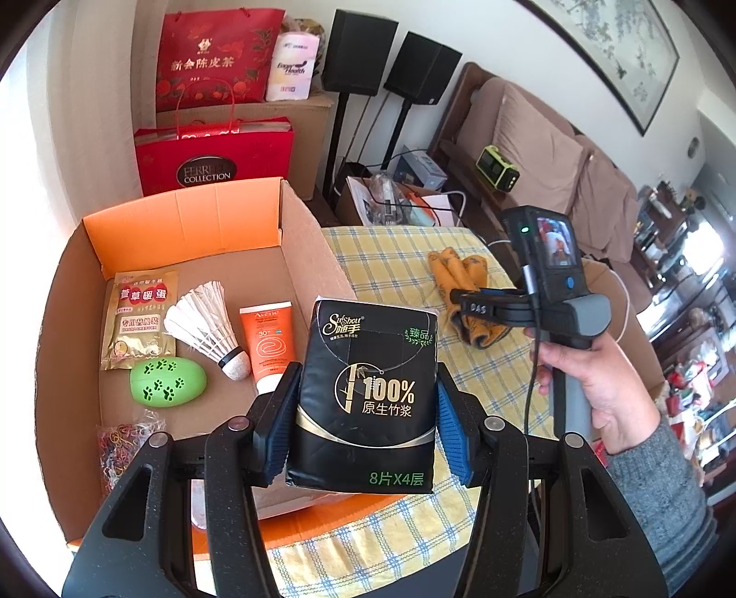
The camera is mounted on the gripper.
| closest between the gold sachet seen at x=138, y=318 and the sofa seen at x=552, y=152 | The gold sachet |
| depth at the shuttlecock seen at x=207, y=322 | 8.2 inches |
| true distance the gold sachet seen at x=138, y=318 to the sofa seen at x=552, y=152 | 50.3 inches |
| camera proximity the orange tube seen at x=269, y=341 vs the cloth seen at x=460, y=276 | The orange tube |
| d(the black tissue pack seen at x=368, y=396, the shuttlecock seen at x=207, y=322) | 6.9 inches |
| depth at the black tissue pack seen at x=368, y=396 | 3.6 inches |
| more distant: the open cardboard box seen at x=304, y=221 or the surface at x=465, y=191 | The surface at x=465, y=191 |
